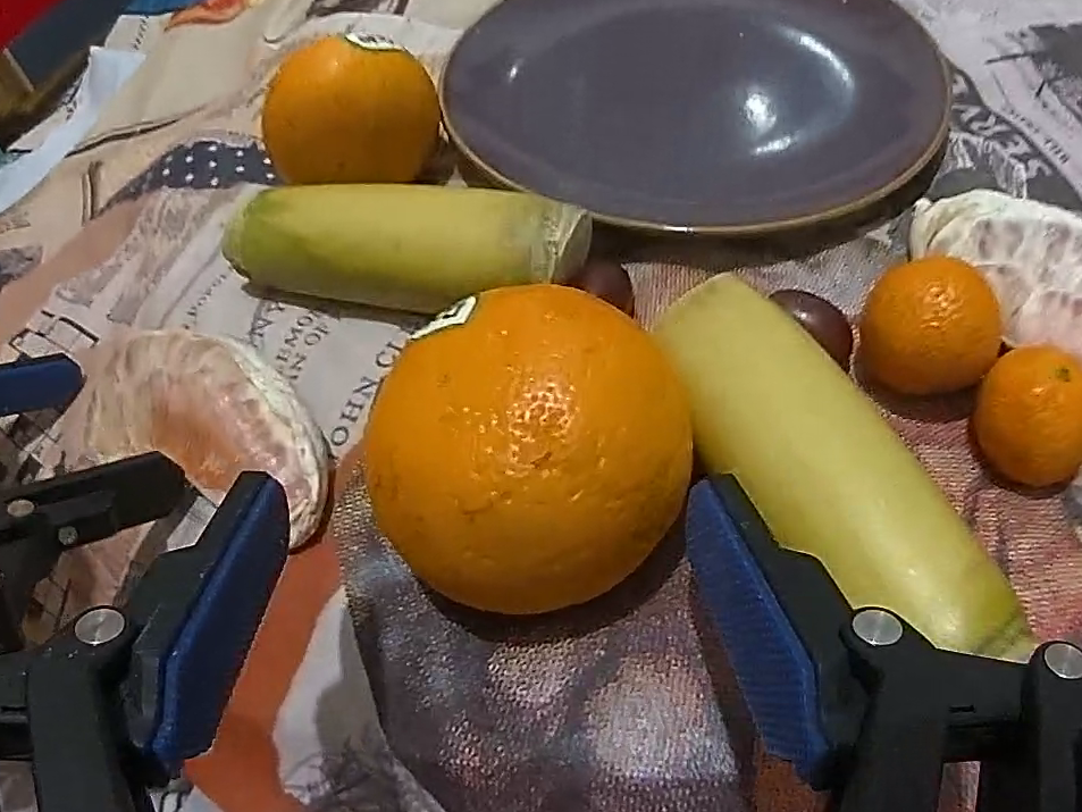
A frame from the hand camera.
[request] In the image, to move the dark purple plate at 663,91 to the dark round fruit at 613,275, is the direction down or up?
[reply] down
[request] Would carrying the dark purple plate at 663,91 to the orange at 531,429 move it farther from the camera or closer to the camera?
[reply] closer
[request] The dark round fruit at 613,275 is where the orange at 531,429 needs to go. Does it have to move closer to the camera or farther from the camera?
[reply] farther
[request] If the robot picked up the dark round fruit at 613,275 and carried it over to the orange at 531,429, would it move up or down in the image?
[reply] down
